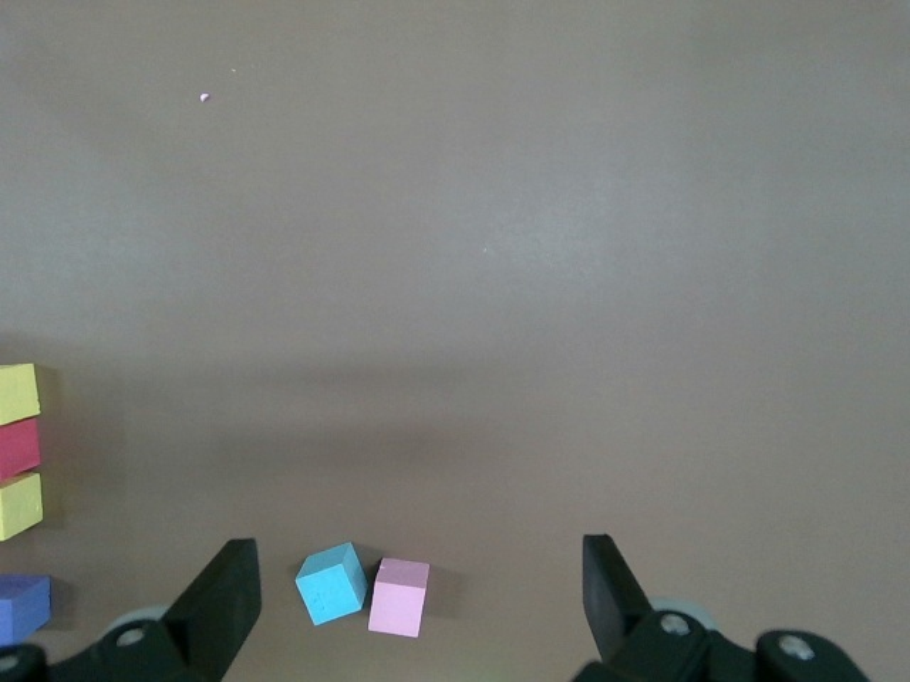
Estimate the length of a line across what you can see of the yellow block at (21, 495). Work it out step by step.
Physical span ~ 6.6 cm
Edge pixels: (21, 475), (21, 530)
Apparent span = 530 - 475 = 55 px
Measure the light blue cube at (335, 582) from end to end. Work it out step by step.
Physical span ~ 7.3 cm
Edge pixels: (301, 595), (363, 572)
Apparent span = sqrt((363 - 301)**2 + (595 - 572)**2) = 66 px
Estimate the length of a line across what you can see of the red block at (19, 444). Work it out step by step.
Physical span ~ 6.0 cm
Edge pixels: (19, 421), (19, 472)
Apparent span = 472 - 421 = 51 px
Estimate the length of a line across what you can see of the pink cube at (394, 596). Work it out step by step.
Physical span ~ 5.5 cm
Edge pixels: (374, 593), (422, 601)
Apparent span = sqrt((422 - 374)**2 + (601 - 593)**2) = 49 px
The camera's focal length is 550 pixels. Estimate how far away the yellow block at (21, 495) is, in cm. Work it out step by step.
Depth = focal length * physical span / apparent span = 550 * 6.6 / 55 = 66.0 cm
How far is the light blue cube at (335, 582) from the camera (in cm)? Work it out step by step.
Depth = focal length * physical span / apparent span = 550 * 7.3 / 66 = 60.8 cm
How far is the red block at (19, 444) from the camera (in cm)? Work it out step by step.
Depth = focal length * physical span / apparent span = 550 * 6.0 / 51 = 64.7 cm
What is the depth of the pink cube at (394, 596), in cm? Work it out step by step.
Depth = focal length * physical span / apparent span = 550 * 5.5 / 49 = 61.7 cm
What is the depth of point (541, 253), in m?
0.639
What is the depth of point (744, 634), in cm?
68.1
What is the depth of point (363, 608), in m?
0.689
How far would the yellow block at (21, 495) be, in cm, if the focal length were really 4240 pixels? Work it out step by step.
Depth = focal length * physical span / apparent span = 4240 * 6.6 / 55 = 508.8 cm
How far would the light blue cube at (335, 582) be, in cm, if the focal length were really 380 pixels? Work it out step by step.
Depth = focal length * physical span / apparent span = 380 * 7.3 / 66 = 42.0 cm
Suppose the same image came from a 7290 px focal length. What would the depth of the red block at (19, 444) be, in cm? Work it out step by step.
Depth = focal length * physical span / apparent span = 7290 * 6.0 / 51 = 857.6 cm
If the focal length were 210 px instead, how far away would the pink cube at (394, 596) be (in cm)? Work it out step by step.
Depth = focal length * physical span / apparent span = 210 * 5.5 / 49 = 23.6 cm
